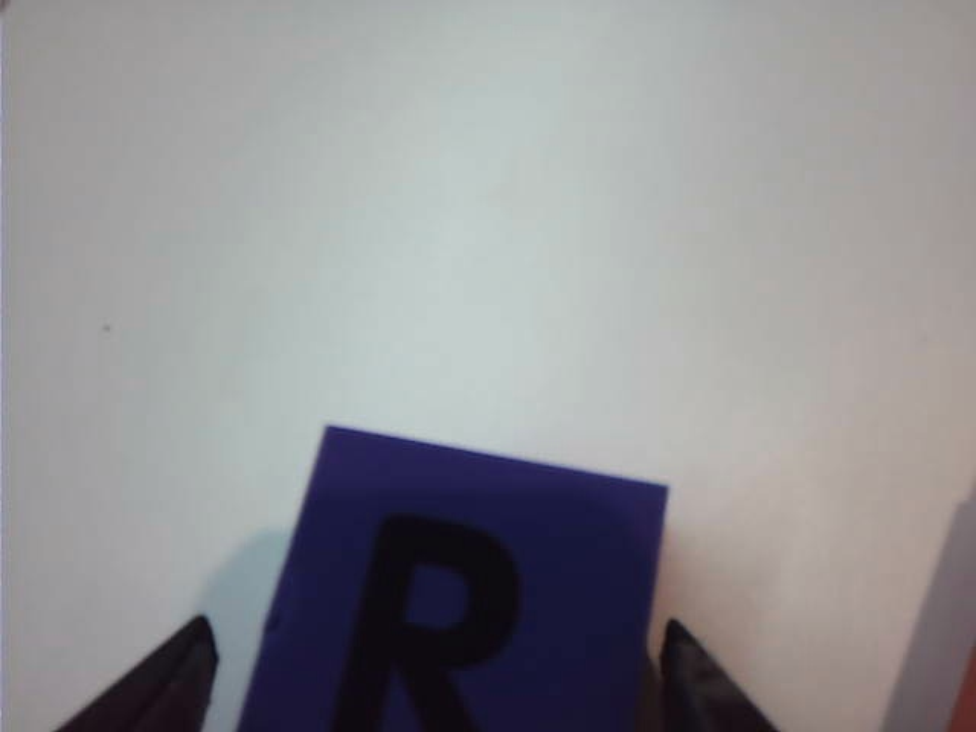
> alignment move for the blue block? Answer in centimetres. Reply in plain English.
0.5 centimeters right and 0.9 centimeters up, then it's aligned.
